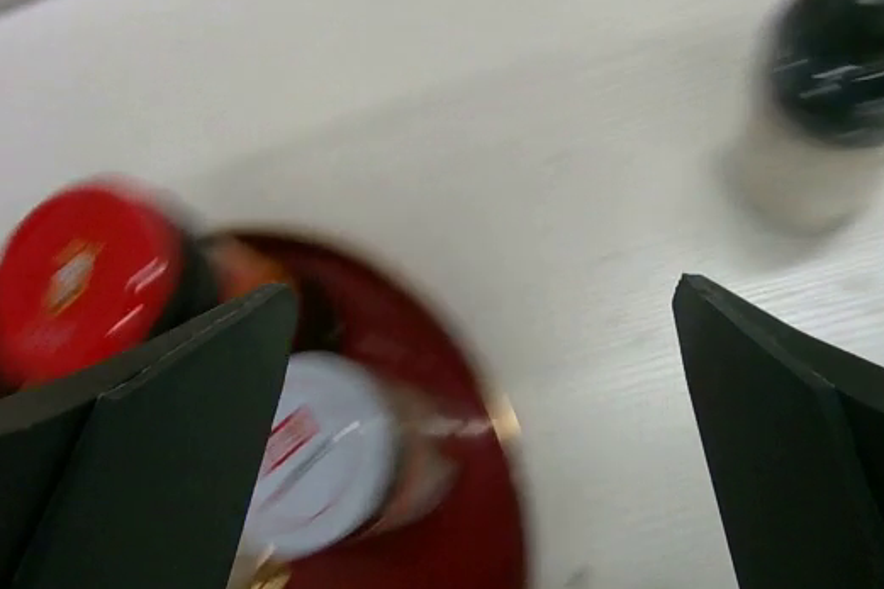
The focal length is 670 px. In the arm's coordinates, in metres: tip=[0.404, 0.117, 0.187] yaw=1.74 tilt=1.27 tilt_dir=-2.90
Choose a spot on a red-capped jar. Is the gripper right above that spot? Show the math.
Red-capped jar: at (97, 274)
Where the gripper would land: (585, 388)
Offset right in the image ≈ -0.135 m
Offset up in the image ≈ 0.023 m
Image right, in the arm's axes = (cos(yaw), sin(yaw)) = (cos(1.74), sin(1.74)) = (-0.168, 0.986)
Image up, in the arm's axes = (-sin(yaw), cos(yaw)) = (-0.986, -0.168)
Move = offset right * image right + offset up * image up = -0.135 * (-0.168, 0.986) + 0.023 * (-0.986, -0.168) = (0.000, -0.137) m
New position = tip + move = (0.404, 0.117) + (0.000, -0.137) = (0.404, -0.020) m
Length of the move = sqrt(0.000^2 + (-0.137)^2) = 0.137 m
Lined up (within 0.02 m)? 0.137 >= 0.02, so no
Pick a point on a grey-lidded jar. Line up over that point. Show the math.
Grey-lidded jar: at (859, 67)
Where the gripper would land: (585, 388)
Offset right in the image ≈ 0.103 m
Offset up in the image ≈ 0.076 m
Image right, in the arm's axes = (cos(yaw), sin(yaw)) = (cos(1.74), sin(1.74)) = (-0.168, 0.986)
Image up, in the arm's axes = (-sin(yaw), cos(yaw)) = (-0.986, -0.168)
Move = offset right * image right + offset up * image up = 0.103 * (-0.168, 0.986) + 0.076 * (-0.986, -0.168) = (-0.092, 0.089) m
New position = tip + move = (0.404, 0.117) + (-0.092, 0.089) = (0.312, 0.206) m
Length of the move = sqrt((-0.092)^2 + 0.089^2) = 0.128 m
Lined up already (within 0.02 m)? 0.128 >= 0.02, so no
